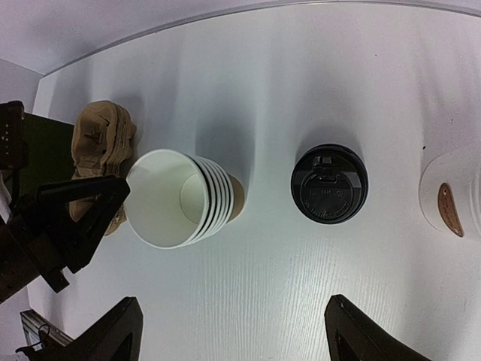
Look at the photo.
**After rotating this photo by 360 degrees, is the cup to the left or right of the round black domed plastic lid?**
Left.

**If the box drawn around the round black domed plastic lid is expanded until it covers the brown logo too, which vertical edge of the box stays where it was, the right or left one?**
Left.

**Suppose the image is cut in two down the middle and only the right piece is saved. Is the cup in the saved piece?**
No.

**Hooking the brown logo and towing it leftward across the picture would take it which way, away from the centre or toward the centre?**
Toward the centre.

